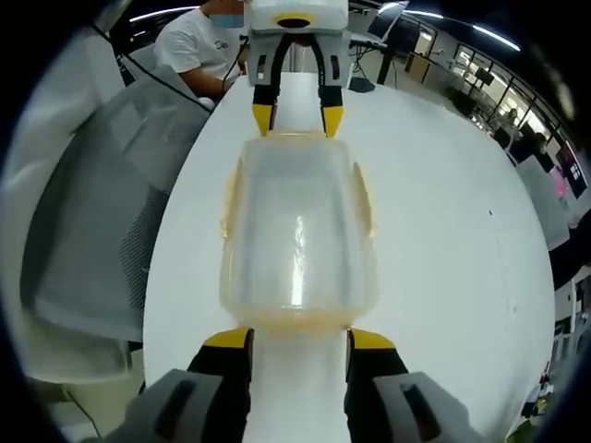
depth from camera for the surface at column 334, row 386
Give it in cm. 15.0
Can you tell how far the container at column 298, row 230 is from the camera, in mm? 190
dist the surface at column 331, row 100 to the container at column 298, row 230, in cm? 13.9
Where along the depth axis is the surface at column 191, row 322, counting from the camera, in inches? 6.7
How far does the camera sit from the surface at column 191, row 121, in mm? 301
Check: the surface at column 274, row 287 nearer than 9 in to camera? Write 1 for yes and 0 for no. 1
